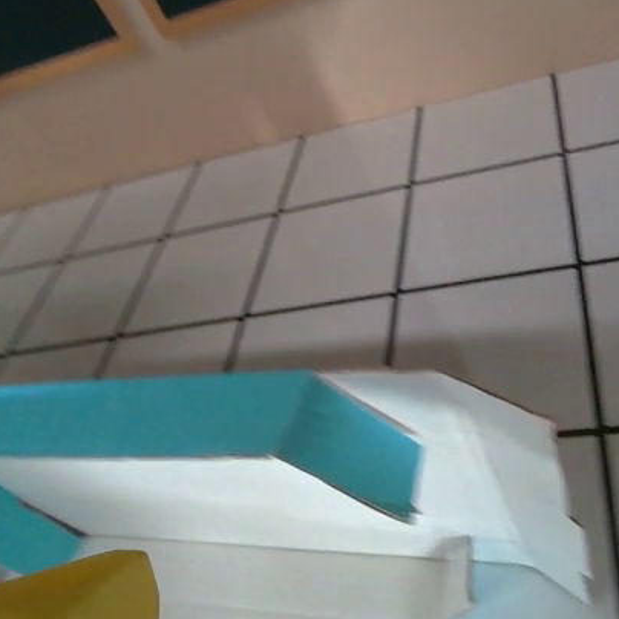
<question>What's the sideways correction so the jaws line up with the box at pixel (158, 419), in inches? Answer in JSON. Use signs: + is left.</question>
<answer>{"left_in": 2.4}</answer>
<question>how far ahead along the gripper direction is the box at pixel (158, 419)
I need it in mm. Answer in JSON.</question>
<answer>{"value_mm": 63}</answer>
